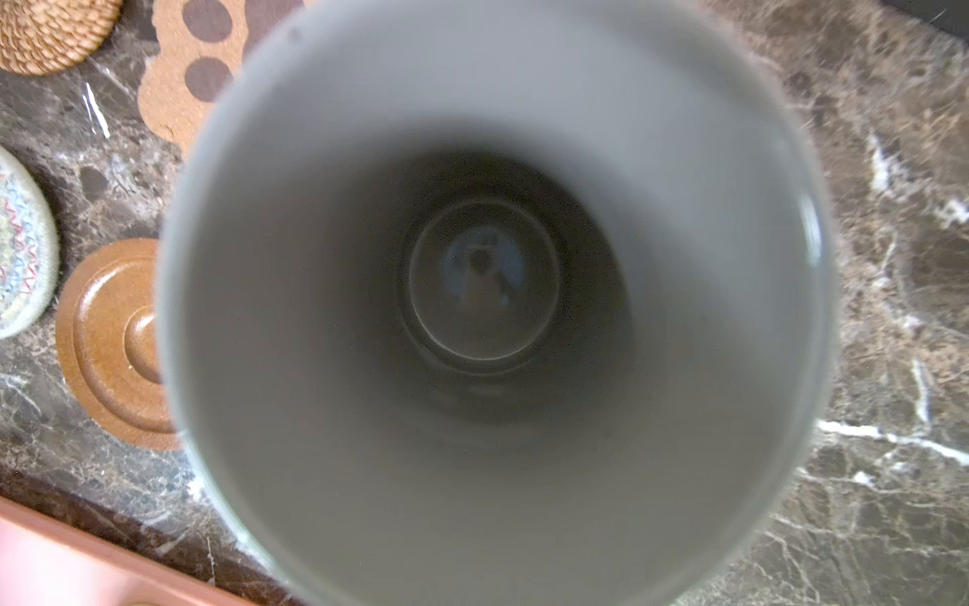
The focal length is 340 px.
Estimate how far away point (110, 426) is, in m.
0.19
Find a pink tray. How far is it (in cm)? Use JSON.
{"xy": [106, 575], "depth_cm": 20.7}
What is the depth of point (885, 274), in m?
0.17
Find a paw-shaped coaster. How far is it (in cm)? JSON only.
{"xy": [210, 32], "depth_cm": 16.6}
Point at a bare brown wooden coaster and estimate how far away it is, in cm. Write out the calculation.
Position in the image: (106, 310)
Edge pixels: (102, 248), (122, 440)
Size in the image = √((122 - 102)² + (440 - 248)²) = 193 px
Actual size ≈ 9.8 cm
Distance from the camera = focal length × actual size / size in the image = 340 × 9.8 / 193 = 17.3 cm
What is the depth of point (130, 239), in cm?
17.5
